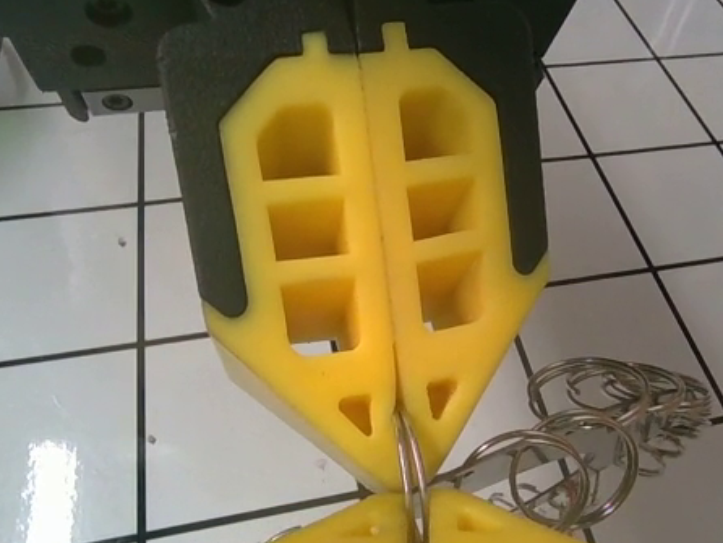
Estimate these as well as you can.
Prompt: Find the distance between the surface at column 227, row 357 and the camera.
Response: 0.091 meters.

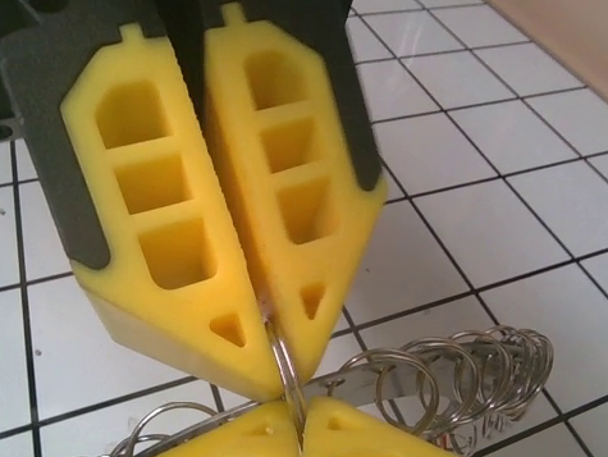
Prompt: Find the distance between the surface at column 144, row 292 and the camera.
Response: 0.078 meters.

